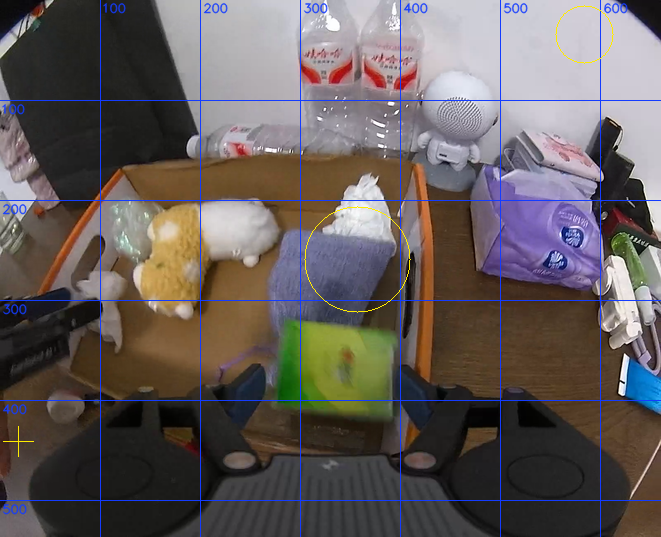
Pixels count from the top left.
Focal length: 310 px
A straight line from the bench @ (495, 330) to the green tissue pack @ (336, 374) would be 16.6 centimetres long.
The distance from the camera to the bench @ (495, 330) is 23.4 centimetres.
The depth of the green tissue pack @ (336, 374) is 14.3 centimetres.
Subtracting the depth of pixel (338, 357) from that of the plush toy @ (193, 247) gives 8.8 centimetres.
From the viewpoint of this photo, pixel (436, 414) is 7.5 centimetres away.
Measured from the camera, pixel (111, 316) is 22.5 centimetres away.
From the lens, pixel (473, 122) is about 24.9 centimetres away.
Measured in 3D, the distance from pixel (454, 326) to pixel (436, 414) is 17.9 centimetres.
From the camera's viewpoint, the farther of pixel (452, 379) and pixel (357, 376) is pixel (452, 379).
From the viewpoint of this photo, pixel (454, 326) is 23.9 centimetres away.
